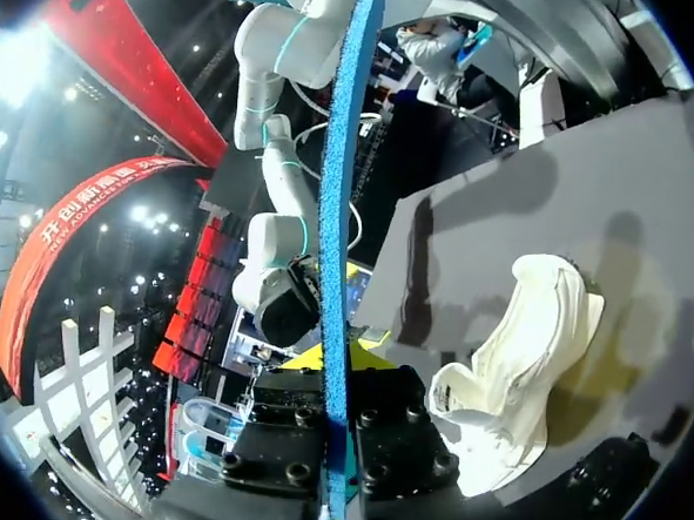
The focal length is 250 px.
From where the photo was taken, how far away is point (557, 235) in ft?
0.83

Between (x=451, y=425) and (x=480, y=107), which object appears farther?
(x=480, y=107)

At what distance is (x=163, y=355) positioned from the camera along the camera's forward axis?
15.900ft

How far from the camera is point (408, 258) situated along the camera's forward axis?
2.423 feet

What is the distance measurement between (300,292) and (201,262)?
6.10m

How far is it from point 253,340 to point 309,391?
20.265 feet

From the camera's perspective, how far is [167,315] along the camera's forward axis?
502.5 centimetres

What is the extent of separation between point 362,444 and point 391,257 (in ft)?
2.74

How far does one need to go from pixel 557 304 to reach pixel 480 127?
2072mm

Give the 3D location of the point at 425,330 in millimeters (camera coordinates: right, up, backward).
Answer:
(169, -153, -505)

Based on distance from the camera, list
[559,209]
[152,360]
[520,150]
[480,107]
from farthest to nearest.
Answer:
[152,360] → [480,107] → [520,150] → [559,209]

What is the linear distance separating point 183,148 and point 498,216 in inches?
204.82

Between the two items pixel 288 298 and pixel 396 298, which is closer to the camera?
pixel 288 298

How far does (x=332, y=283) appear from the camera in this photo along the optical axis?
7.0 cm

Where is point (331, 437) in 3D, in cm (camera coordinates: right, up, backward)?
(-0.5, -6.0, -6.9)

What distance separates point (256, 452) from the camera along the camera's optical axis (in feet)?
0.17

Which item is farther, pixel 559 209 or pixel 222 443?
pixel 222 443

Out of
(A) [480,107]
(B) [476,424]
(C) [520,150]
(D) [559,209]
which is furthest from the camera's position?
(A) [480,107]

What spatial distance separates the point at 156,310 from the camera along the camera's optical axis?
4.96 metres

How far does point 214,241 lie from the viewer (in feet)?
17.86

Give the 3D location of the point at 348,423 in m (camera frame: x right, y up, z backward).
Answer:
(0.000, -0.055, -0.071)

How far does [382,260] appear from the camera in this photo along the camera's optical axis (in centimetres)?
96.3

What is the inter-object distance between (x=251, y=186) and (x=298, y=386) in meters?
2.46
